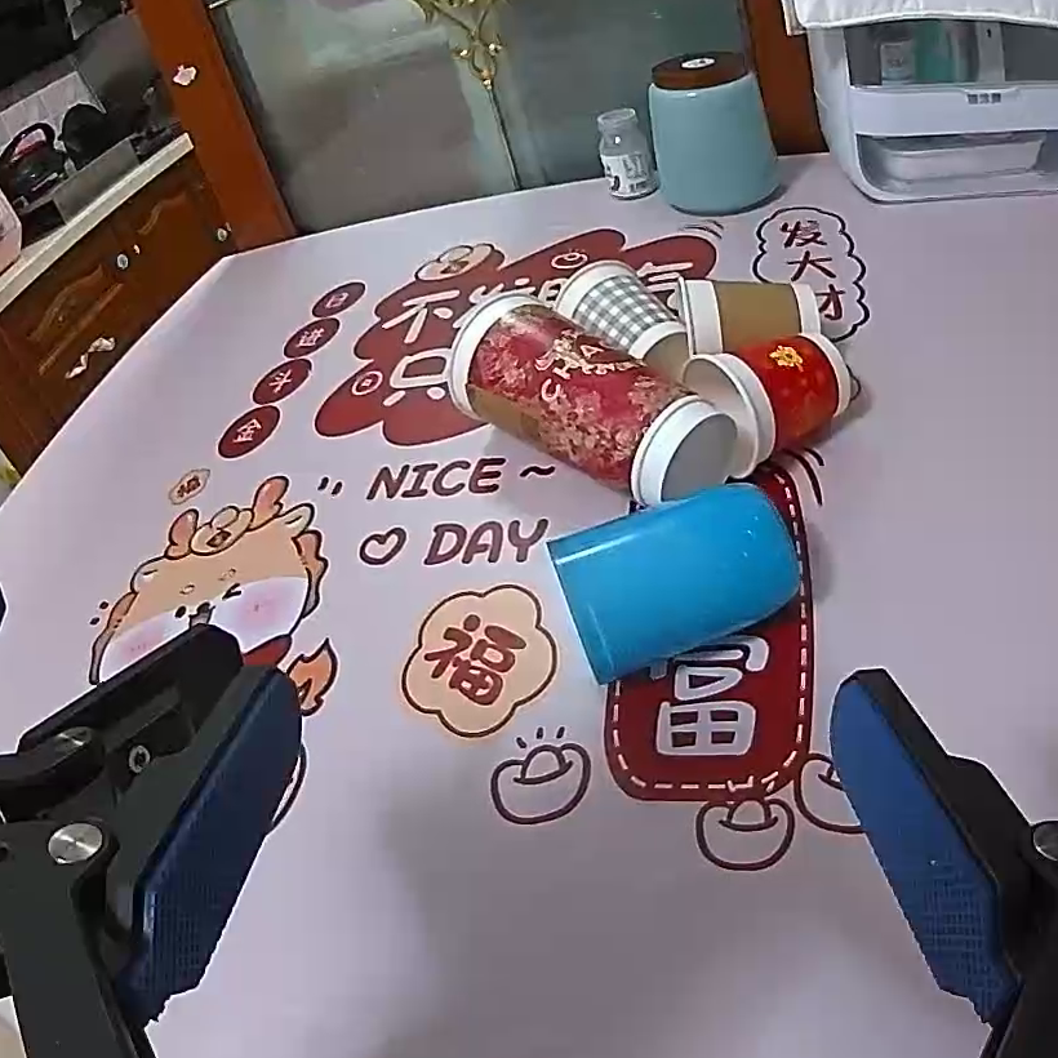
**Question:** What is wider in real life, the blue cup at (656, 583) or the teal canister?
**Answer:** the teal canister

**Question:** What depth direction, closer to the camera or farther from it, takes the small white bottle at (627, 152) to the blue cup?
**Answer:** closer

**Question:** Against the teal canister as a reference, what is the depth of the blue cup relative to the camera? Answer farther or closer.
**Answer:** closer

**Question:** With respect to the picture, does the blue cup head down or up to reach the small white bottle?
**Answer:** up

